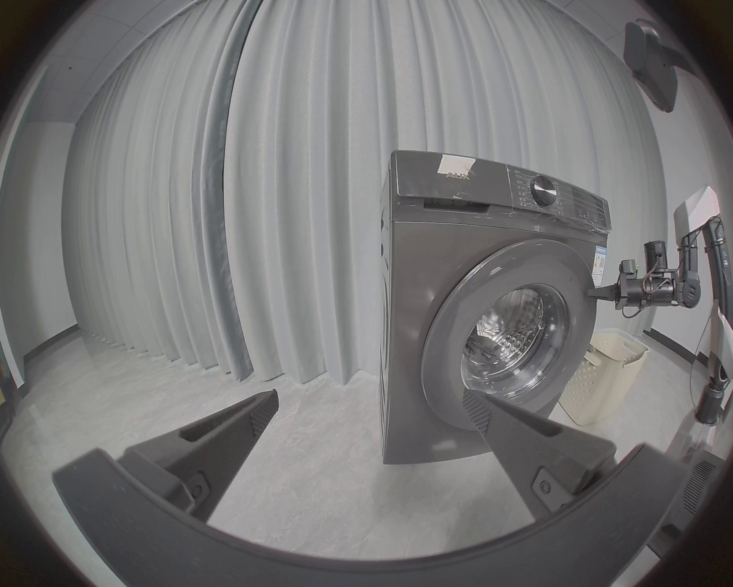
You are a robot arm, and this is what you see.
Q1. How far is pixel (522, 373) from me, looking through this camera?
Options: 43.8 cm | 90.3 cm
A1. 43.8 cm

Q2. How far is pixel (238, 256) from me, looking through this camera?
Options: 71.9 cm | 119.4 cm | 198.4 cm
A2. 71.9 cm

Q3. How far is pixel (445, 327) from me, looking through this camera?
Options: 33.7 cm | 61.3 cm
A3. 33.7 cm

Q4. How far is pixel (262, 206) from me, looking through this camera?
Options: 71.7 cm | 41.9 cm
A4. 71.7 cm

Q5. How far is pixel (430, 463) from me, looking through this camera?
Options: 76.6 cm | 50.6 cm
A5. 50.6 cm

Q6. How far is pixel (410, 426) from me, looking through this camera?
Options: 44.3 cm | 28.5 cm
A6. 44.3 cm

